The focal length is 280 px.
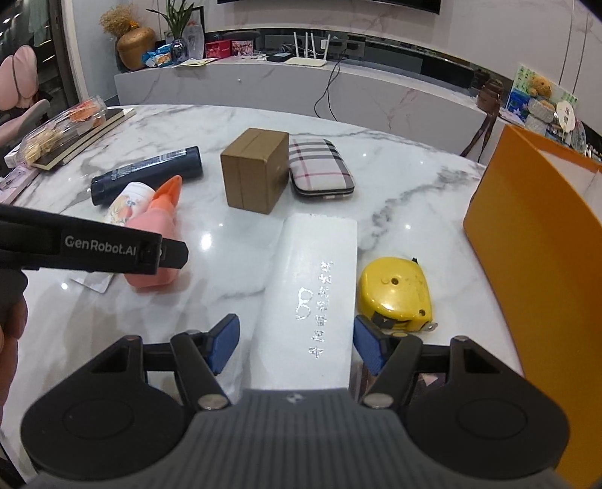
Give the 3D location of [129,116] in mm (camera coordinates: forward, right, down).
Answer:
(463, -350, -288)

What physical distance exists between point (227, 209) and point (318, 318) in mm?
152

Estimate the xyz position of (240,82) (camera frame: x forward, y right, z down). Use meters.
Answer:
(1.311, -0.308, -0.937)

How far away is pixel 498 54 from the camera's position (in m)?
0.815

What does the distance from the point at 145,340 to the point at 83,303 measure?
0.078 m

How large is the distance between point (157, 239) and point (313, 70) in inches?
51.90

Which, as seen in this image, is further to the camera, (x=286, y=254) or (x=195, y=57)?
(x=195, y=57)

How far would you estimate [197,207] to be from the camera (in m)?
0.262

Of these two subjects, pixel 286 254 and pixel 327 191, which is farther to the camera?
pixel 327 191

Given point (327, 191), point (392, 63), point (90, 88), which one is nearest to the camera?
point (327, 191)

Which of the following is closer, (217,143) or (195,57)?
(217,143)

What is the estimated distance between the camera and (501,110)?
939 millimetres

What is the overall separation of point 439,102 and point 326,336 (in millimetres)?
1234

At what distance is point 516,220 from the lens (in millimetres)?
163

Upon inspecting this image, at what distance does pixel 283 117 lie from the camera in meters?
0.416

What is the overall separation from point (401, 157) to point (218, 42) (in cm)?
167.5

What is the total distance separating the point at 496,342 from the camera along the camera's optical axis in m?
0.169

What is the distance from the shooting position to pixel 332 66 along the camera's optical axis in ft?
3.716

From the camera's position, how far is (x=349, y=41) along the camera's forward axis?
1.118 meters

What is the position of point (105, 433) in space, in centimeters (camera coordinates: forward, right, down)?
(3.9, -3.9, 3.7)

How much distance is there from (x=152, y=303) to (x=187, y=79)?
1749 mm

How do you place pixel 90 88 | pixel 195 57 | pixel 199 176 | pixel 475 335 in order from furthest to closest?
pixel 90 88 → pixel 195 57 → pixel 199 176 → pixel 475 335

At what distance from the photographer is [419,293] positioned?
0.177 meters
